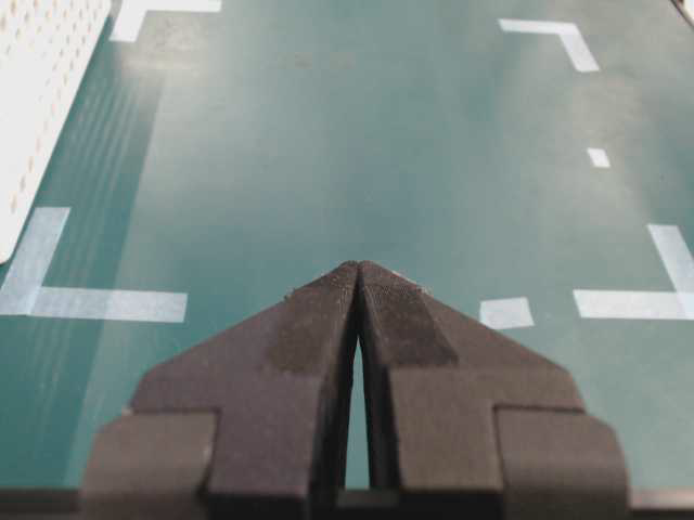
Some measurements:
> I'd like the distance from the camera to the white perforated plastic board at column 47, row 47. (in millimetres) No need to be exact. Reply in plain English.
370 mm from the camera.
